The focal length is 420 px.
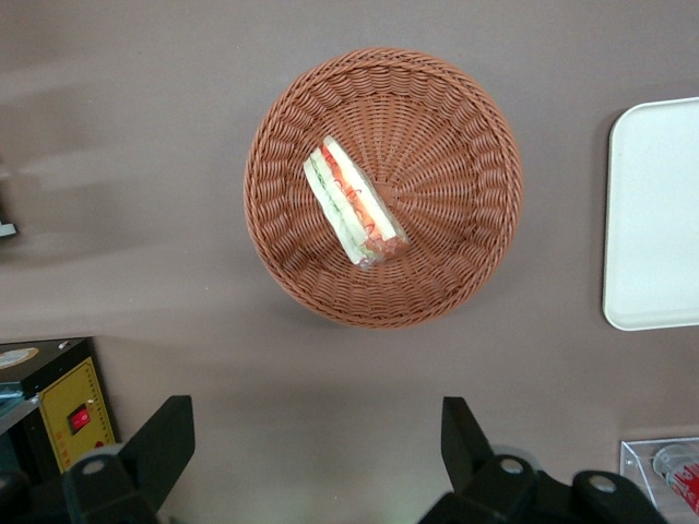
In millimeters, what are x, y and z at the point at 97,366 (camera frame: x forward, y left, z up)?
(574, 347, -134)

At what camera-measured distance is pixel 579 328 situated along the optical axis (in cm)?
53.1

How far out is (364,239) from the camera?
0.387 meters

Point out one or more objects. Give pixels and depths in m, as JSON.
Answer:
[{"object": "sandwich", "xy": [356, 209], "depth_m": 0.402}, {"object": "basket", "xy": [460, 143], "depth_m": 0.468}]

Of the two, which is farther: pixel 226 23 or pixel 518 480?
pixel 226 23

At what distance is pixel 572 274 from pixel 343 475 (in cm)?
41.3

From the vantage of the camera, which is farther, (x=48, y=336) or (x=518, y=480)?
(x=48, y=336)

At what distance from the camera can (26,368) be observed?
47.5cm

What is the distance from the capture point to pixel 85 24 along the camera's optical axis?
46.4 cm

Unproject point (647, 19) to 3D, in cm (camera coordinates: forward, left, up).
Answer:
(44.0, -30.7, 25.9)

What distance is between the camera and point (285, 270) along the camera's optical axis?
1.576ft

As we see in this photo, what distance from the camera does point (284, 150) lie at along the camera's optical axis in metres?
0.467

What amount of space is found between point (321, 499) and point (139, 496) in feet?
1.978

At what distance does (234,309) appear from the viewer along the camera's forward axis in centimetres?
54.5

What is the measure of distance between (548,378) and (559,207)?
8.75 inches

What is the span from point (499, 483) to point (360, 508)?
0.600 m

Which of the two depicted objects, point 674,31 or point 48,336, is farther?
point 48,336

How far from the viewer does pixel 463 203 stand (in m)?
0.484
